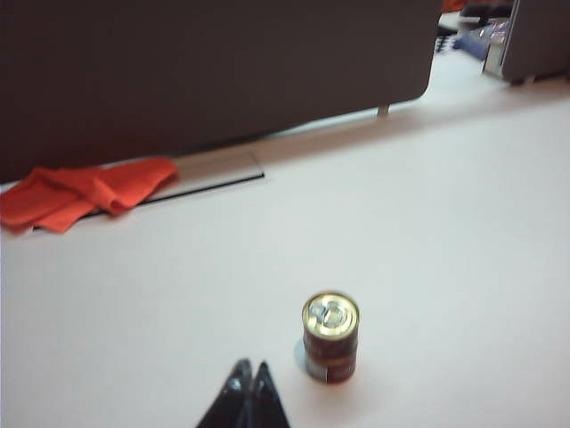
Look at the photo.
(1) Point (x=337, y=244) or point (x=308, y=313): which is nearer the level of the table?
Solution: point (x=337, y=244)
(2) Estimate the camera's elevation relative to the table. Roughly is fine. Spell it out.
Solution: fifteen inches
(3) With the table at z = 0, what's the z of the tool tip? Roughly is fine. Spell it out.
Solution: eleven inches
